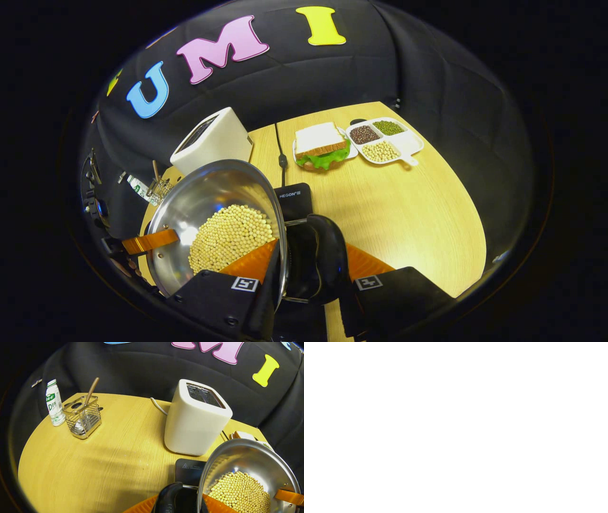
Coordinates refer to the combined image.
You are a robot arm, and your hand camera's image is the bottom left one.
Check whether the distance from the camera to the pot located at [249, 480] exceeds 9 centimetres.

Yep.

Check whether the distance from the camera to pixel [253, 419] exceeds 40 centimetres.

Yep.

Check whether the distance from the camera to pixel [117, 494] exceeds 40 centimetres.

Nope.

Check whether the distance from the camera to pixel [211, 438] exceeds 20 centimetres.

Yep.

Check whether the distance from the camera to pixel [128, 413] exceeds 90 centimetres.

Nope.

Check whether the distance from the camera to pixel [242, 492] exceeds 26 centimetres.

Nope.

